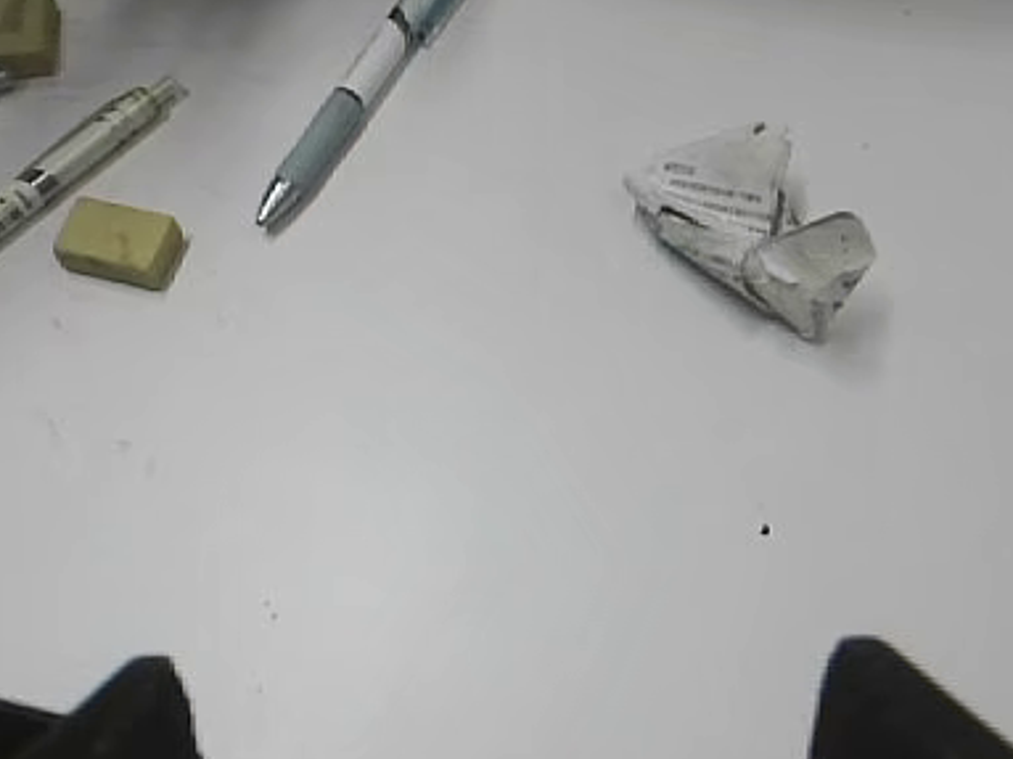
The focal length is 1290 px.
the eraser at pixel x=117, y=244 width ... 2 centimeters.
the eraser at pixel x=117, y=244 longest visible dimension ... 4 centimeters.
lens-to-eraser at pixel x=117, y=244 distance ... 39 centimeters.
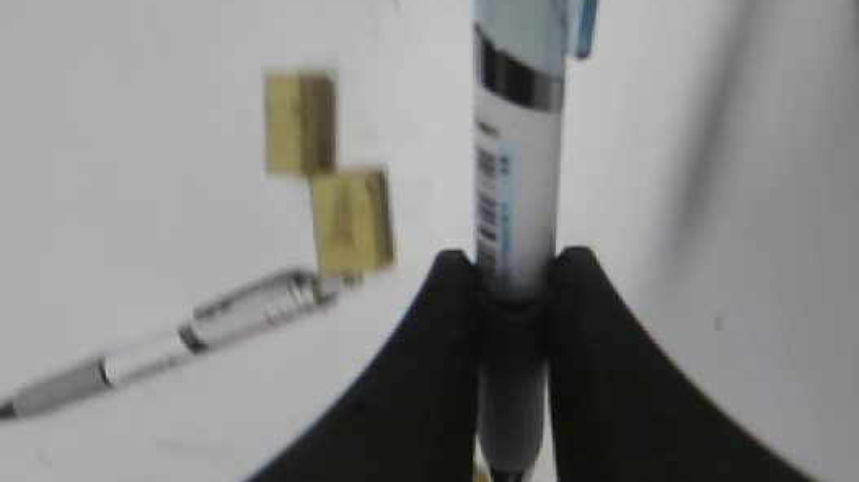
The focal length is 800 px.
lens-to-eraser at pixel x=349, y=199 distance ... 25 centimeters.
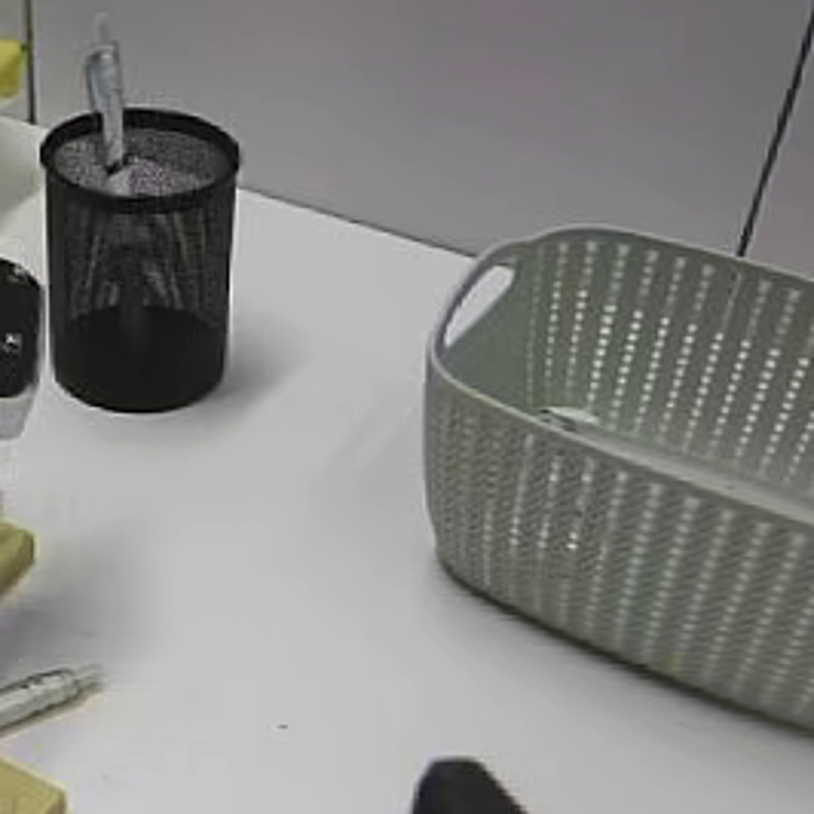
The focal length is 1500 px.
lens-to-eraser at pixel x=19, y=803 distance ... 46 centimeters.
